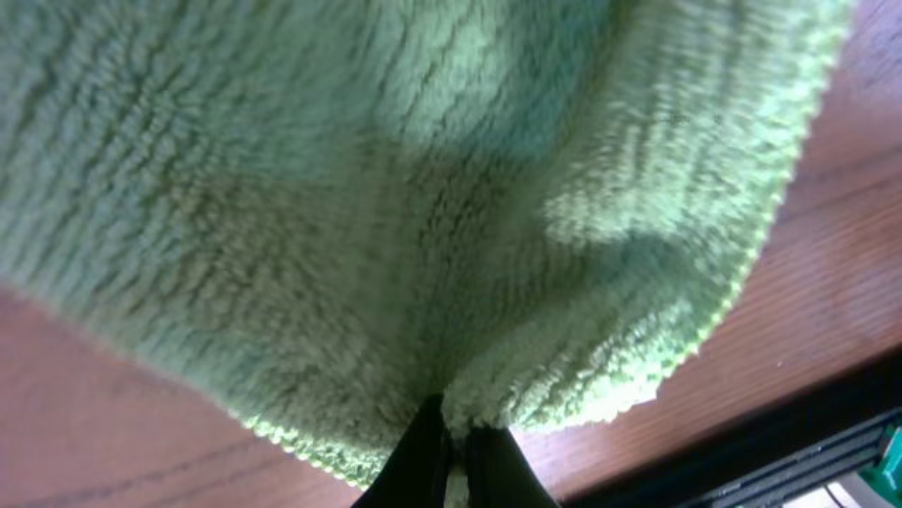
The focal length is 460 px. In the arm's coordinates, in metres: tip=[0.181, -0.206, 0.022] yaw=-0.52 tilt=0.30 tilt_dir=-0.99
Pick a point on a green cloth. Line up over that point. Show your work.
Green cloth: pixel (364, 205)
Going straight down, the gripper lands at: (428, 351)
Error right in the image ~ -0.011 m
Error up in the image ~ 0.034 m
Image right, in the arm's axes = (cos(yaw), sin(yaw)) = (cos(-0.52), sin(-0.52)) = (0.868, -0.497)
Image up, in the arm's axes = (-sin(yaw), cos(yaw)) = (0.497, 0.868)
Move = error right * image right + error up * image up = -0.011 * (0.868, -0.497) + 0.034 * (0.497, 0.868) = (0.007, 0.035) m
Target = tip + move = (0.181, -0.206) + (0.007, 0.035) = (0.188, -0.171) m
Length of the move = sqrt(0.007**2 + 0.035**2) = 0.036 m
Lined up already (within 0.02 m)? 0.036 >= 0.02, so no
